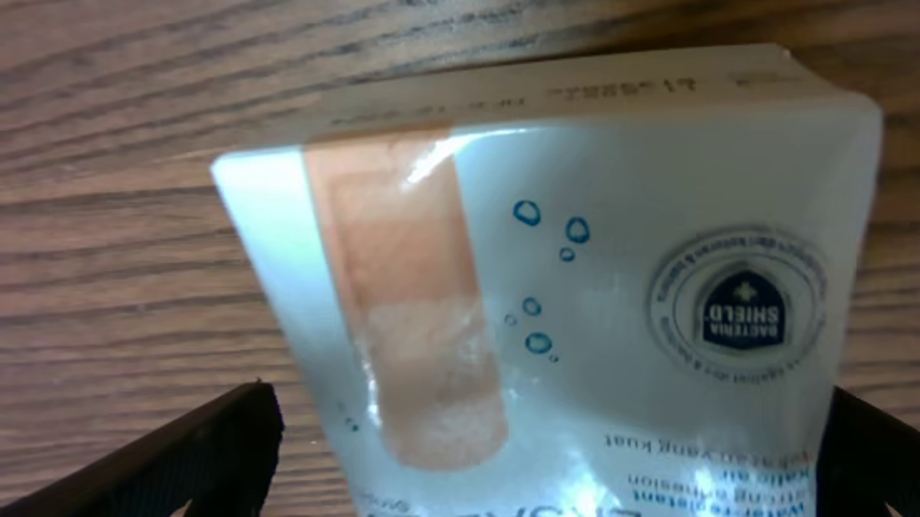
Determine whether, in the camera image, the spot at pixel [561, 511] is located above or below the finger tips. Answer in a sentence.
In the camera image, the spot at pixel [561, 511] is below the finger tips.
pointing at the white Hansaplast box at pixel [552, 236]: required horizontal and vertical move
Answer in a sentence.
Aligning the claw with the white Hansaplast box at pixel [552, 236] in the end effector's frame takes 0.3 cm to the right and 4.1 cm up.
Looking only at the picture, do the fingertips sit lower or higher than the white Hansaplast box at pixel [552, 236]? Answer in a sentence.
The fingertips are lower in the picture.
